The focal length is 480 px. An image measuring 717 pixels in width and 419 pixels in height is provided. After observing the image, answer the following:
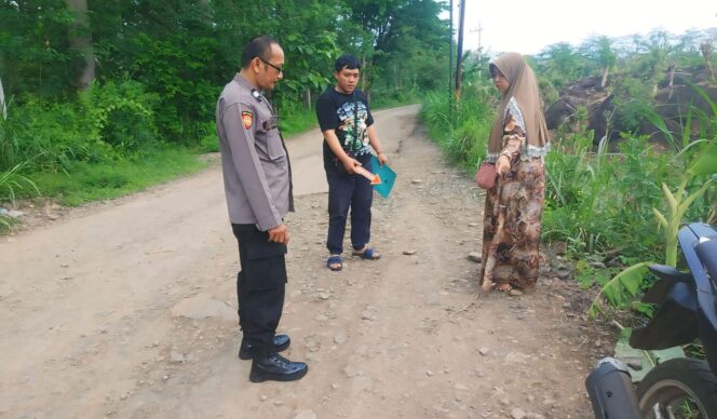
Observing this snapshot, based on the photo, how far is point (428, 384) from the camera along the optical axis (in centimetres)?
257

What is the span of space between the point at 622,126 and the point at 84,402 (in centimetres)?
1182

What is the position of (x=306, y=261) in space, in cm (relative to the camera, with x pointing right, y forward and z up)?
(-48, 440, -48)

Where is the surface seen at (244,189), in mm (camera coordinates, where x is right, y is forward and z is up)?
(-556, 2326, 97)

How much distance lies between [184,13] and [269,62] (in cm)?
1047

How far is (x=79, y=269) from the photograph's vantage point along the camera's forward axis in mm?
4332

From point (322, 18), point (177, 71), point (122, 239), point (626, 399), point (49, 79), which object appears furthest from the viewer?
point (322, 18)

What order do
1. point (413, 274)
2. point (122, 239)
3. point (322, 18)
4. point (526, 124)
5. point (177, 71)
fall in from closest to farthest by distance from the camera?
point (526, 124) < point (413, 274) < point (122, 239) < point (177, 71) < point (322, 18)

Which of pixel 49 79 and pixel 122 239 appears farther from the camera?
pixel 49 79

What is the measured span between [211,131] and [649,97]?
9.95 meters

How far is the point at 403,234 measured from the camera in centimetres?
512

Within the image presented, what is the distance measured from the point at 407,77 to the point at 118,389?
33.8m

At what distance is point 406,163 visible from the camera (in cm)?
925

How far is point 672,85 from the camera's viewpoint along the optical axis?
10984 millimetres

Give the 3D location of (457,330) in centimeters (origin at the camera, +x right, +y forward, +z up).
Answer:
(64, 310, -79)

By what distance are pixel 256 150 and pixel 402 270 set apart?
2.14 m

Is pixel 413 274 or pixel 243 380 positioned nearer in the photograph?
pixel 243 380

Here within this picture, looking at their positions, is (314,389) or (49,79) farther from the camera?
(49,79)

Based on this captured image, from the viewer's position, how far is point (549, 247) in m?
4.30

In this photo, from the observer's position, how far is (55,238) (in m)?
5.09

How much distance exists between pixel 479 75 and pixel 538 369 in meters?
12.9

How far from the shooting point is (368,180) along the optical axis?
401cm

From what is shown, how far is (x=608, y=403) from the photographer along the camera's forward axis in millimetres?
1803
